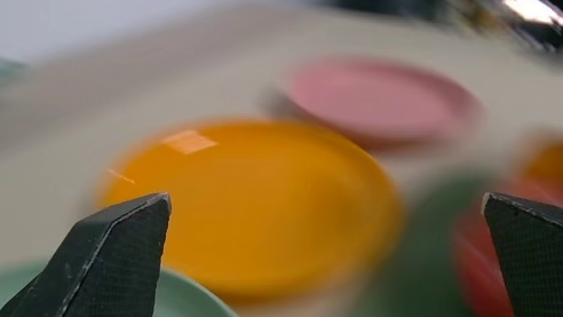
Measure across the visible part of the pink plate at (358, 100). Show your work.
Physical size ≈ 17.8 cm
Endpoints: (289, 91), (472, 117)
Size in pixels = √((472 - 289)² + (117 - 91)²) = 185 px
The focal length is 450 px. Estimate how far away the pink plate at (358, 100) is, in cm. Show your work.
Distance = focal length · physical size / size in pixels = 450 · 17.8 / 185 = 43.3 cm
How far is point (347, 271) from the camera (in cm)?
26.4
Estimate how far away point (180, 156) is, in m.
0.354
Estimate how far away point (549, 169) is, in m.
0.273
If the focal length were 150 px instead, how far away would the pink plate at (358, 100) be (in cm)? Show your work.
Distance = focal length · physical size / size in pixels = 150 · 17.8 / 185 = 14.4 cm
